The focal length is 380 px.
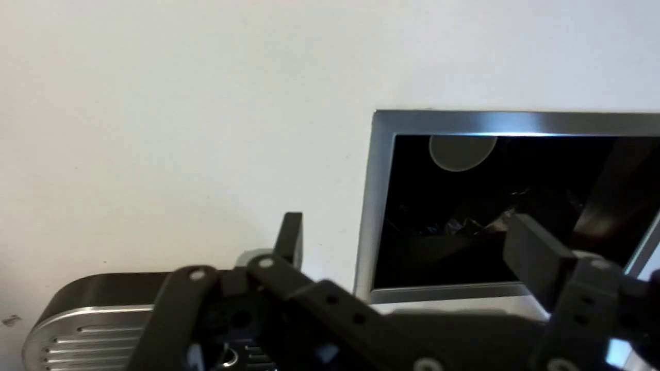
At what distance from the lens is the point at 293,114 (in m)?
0.248

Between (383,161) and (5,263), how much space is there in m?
0.287

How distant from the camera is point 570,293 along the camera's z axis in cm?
9.4

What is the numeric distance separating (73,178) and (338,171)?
176 mm

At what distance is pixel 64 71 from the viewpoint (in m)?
0.214

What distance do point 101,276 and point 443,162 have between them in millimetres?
275

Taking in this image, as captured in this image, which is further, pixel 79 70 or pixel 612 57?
pixel 612 57

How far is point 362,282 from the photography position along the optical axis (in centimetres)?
33.0

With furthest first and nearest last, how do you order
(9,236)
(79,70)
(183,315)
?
1. (9,236)
2. (79,70)
3. (183,315)

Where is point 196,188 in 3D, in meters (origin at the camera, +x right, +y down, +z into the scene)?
(-0.095, 0.001, 0.264)

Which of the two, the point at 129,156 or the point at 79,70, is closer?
the point at 79,70

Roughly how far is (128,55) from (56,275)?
19.0cm

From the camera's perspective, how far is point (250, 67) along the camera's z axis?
224 mm

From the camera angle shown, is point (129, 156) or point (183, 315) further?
point (129, 156)

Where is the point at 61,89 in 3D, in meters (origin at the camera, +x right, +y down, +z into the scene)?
(-0.156, -0.056, 0.219)

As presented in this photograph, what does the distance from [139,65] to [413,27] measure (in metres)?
0.162

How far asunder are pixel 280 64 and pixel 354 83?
0.048m

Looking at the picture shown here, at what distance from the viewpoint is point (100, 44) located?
8.23 inches

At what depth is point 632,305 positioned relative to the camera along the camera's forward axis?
0.363 ft

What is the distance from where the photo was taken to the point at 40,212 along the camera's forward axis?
0.259 m

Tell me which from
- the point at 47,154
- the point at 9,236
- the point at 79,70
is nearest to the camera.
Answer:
the point at 79,70

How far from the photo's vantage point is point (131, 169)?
250mm

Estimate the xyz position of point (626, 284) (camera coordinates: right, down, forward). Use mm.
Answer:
(86, 29, 111)
